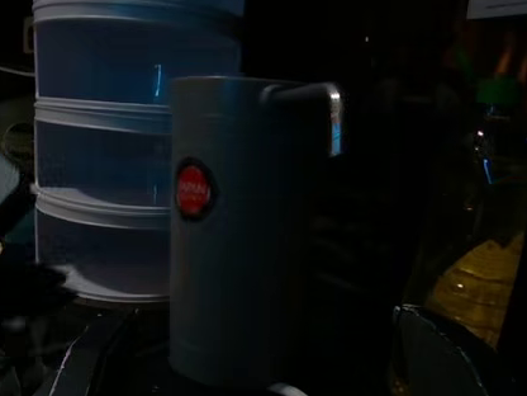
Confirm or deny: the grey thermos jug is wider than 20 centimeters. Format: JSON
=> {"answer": false}
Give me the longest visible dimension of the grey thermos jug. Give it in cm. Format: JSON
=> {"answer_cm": 23.3}
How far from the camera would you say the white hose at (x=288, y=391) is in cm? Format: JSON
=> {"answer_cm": 41.0}
